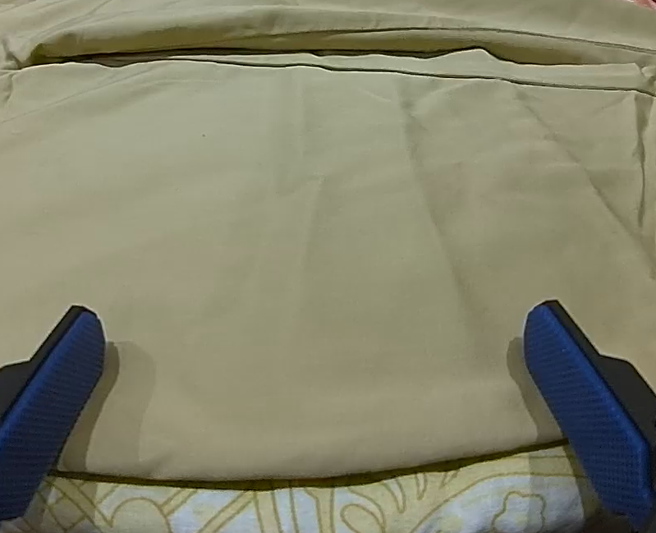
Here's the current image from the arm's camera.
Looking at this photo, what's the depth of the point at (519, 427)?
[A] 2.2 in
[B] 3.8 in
[B] 3.8 in
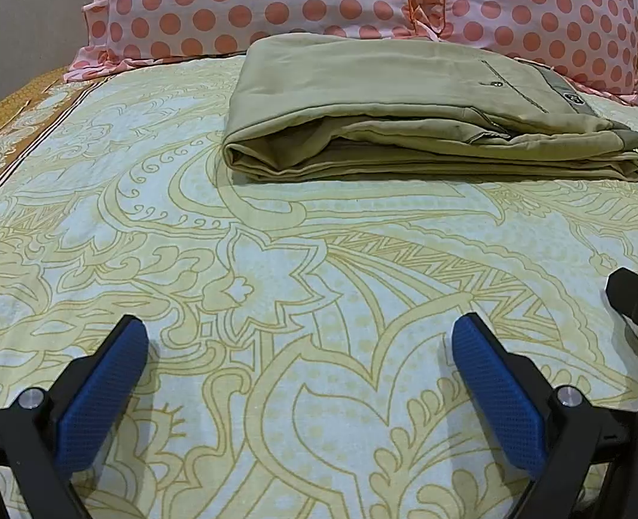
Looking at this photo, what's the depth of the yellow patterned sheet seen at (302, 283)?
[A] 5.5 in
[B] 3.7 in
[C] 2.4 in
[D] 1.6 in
[A] 5.5 in
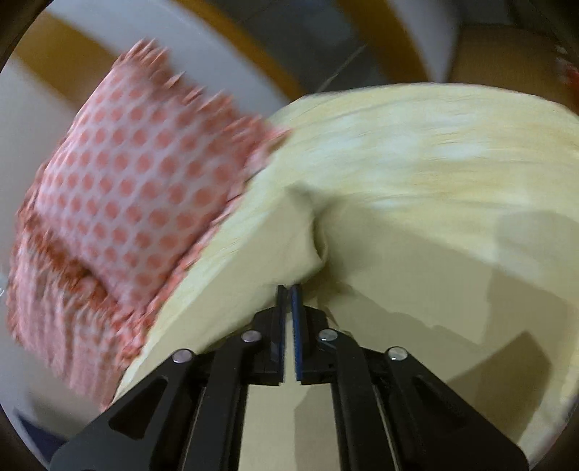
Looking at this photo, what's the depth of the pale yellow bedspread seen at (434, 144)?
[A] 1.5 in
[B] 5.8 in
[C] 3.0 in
[B] 5.8 in
